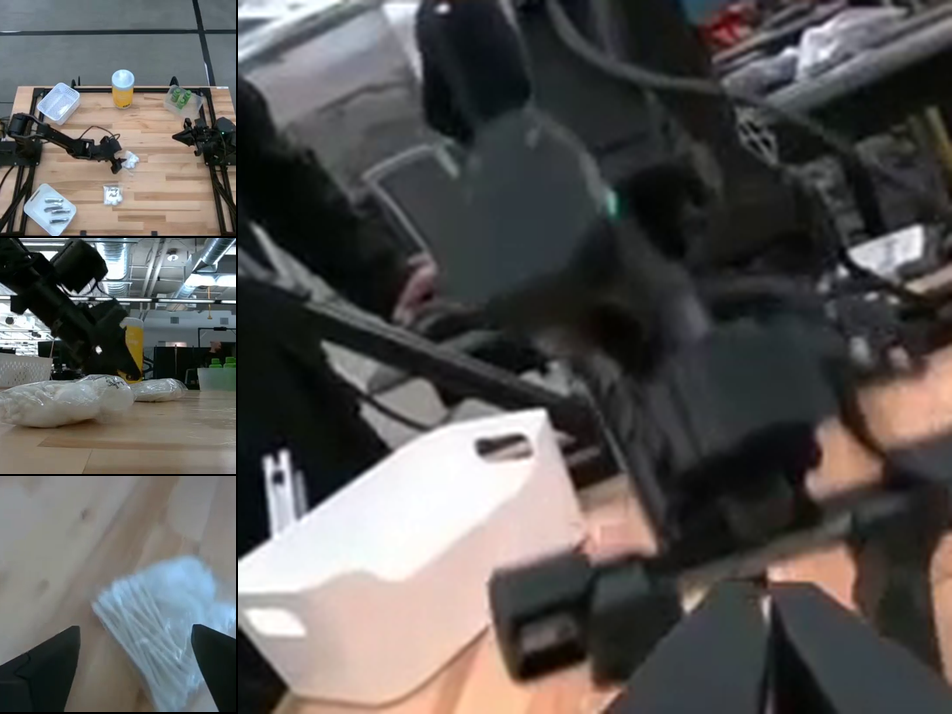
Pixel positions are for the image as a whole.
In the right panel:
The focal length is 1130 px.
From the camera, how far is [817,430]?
1.128 ft

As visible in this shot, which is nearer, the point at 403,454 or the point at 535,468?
the point at 535,468

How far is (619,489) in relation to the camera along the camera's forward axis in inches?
29.88

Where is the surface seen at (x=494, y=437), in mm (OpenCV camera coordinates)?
(-65, 53, 742)

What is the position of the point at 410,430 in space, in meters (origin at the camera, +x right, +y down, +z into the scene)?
(-0.136, 0.055, 0.849)

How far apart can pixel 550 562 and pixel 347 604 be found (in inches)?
10.20

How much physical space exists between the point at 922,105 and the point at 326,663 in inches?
34.22

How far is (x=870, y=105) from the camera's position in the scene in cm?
118.8

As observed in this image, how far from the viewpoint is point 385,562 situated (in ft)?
2.373

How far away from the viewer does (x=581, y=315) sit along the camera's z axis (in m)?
0.363

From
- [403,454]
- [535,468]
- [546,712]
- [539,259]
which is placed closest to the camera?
[539,259]

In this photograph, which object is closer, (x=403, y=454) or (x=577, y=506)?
(x=577, y=506)

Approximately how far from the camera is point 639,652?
1.157ft

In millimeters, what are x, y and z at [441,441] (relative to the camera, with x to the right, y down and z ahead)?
(-102, 57, 768)

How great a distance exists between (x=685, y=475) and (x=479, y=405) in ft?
1.511

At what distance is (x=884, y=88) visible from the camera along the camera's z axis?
1.179 m

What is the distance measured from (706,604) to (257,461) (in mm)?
786

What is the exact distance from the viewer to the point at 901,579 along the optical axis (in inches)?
14.43

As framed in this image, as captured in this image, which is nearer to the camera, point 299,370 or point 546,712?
point 546,712

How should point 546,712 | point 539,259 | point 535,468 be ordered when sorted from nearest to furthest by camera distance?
point 539,259, point 546,712, point 535,468

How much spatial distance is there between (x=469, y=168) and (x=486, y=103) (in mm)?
36

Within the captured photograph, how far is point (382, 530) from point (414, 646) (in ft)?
0.466

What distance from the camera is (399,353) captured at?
0.778m
